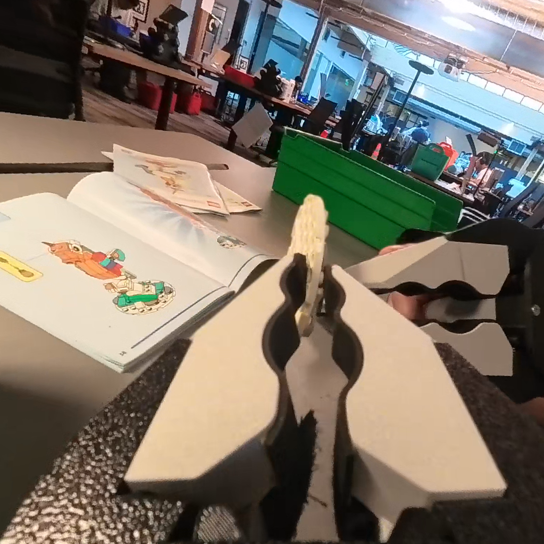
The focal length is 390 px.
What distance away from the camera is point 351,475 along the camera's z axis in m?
0.068

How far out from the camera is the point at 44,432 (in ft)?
0.553

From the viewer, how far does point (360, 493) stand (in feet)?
0.232

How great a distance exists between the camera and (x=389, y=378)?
8.0 centimetres

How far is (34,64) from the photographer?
1942mm

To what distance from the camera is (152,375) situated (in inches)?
3.40

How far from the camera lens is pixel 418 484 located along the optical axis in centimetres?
5.8

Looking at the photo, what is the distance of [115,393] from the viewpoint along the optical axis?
197 mm

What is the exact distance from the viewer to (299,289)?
0.425 ft
